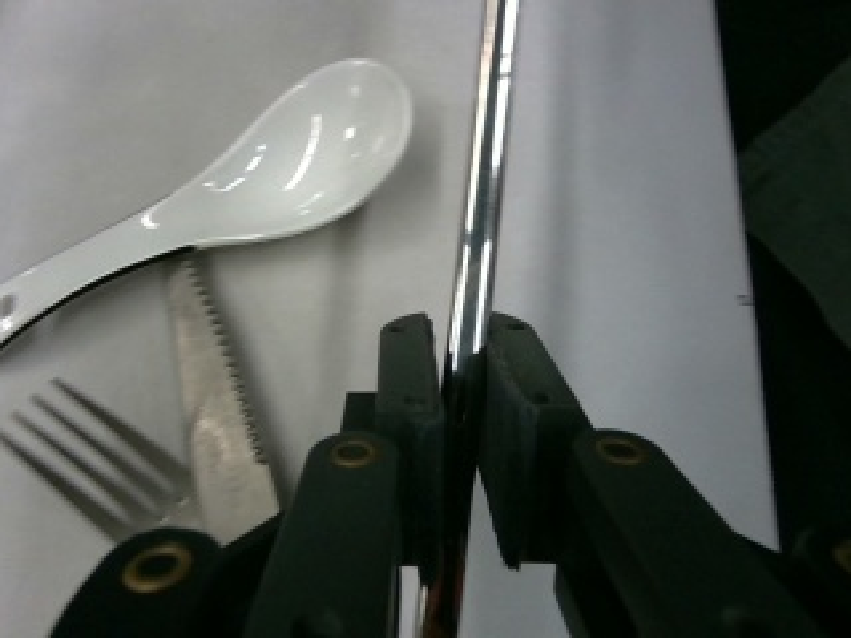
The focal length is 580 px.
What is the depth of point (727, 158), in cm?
15.8
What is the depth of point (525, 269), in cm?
15.2
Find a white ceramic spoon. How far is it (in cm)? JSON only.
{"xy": [312, 158], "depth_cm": 15.8}
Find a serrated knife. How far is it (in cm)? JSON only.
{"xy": [232, 477], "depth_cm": 13.6}
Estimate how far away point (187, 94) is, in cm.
17.6
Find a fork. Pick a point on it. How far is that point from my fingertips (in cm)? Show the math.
Where the fingertips would meet: at (453, 357), depth ≈ 11.4 cm
Fork: at (144, 498), depth ≈ 14.0 cm
Forward = object depth − fingertip depth = 14.0 − 11.4 = 2.6 cm
Right of the fingertips ≈ -7.3 cm
Down from the fingertips ≈ 3.6 cm
Total distance = √(forward² + right² + down²) = √(2.6² + (-7.3)² + 3.6²) = 8.5 cm
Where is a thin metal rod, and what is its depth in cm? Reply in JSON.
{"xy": [472, 344], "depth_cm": 9.5}
